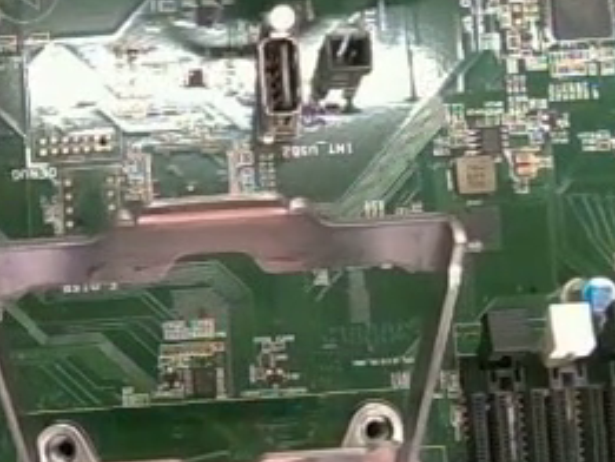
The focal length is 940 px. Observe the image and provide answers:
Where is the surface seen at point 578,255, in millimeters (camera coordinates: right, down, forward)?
(48, 5, 176)

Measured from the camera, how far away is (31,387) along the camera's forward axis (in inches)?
6.31

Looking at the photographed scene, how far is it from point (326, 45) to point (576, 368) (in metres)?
0.07

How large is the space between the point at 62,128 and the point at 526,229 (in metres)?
0.09

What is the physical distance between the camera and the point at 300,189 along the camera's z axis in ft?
0.57

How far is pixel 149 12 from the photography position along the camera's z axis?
6.90 inches

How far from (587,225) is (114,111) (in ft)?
0.29

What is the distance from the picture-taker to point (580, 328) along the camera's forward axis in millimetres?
155

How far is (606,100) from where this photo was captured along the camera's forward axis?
182 mm

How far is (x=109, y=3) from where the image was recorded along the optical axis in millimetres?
175

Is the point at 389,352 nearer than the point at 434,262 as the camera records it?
No

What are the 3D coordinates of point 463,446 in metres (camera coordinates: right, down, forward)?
(0.027, 0.038, 0.167)

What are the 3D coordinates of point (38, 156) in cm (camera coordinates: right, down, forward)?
(-4.9, -1.4, 16.8)

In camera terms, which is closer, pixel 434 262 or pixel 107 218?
pixel 434 262

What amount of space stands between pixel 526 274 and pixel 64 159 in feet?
0.28

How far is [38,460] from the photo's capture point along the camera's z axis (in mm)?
157

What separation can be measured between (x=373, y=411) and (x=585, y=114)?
6.7cm

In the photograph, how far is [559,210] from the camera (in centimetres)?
17.7

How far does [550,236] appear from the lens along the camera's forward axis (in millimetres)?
176

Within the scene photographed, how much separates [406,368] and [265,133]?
4.9 centimetres
